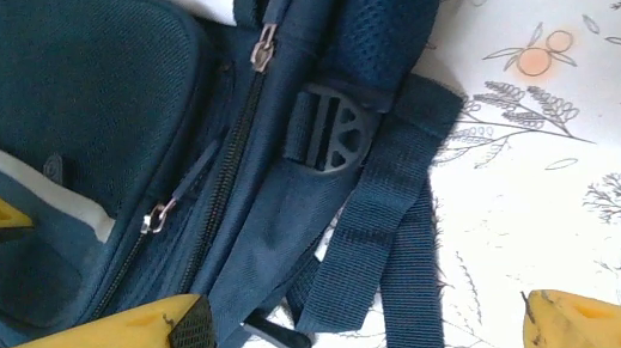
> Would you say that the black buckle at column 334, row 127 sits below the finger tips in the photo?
no
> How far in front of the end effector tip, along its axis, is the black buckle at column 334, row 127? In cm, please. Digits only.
7.7
